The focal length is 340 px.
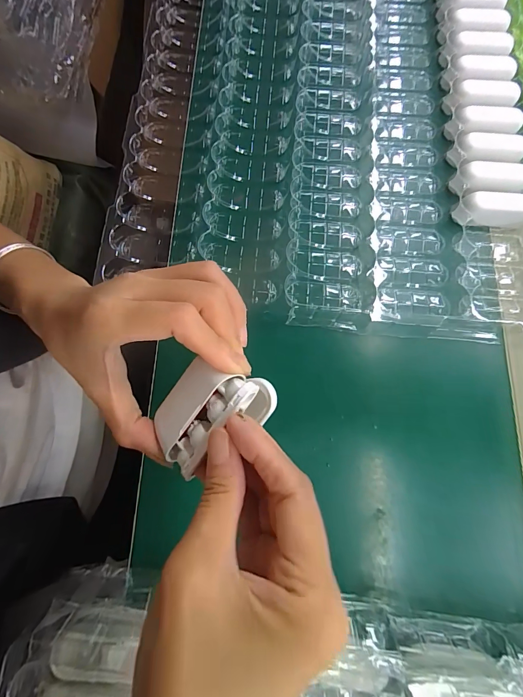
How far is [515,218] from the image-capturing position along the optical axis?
298mm

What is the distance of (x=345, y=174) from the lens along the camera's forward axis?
0.314 metres

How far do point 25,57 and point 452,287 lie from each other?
0.862m

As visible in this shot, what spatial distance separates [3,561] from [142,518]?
9.6cm

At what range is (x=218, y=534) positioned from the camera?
0.154 meters

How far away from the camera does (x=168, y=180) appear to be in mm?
305

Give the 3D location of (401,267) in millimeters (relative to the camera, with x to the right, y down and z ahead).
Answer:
(126, -79, 308)

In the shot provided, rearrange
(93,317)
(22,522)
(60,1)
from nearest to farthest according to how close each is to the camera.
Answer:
(93,317), (22,522), (60,1)

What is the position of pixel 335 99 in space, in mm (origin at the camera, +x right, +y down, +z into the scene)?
(77, -265, 321)

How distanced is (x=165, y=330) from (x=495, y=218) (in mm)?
309

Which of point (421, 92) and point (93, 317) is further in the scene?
point (421, 92)

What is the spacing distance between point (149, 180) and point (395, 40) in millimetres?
315

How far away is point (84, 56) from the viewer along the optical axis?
0.635 metres

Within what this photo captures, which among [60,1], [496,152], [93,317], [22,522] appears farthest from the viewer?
[60,1]

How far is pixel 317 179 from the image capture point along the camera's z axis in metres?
0.310

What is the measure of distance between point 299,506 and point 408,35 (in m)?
0.473

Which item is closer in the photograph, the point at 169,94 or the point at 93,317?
the point at 93,317

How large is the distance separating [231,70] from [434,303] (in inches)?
12.20

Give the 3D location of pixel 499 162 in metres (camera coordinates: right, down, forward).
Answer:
(0.215, -0.173, 0.295)

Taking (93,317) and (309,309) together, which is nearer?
(93,317)

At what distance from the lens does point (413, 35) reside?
0.331 meters

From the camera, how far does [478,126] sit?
0.299 m

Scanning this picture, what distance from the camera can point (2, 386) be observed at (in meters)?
0.292
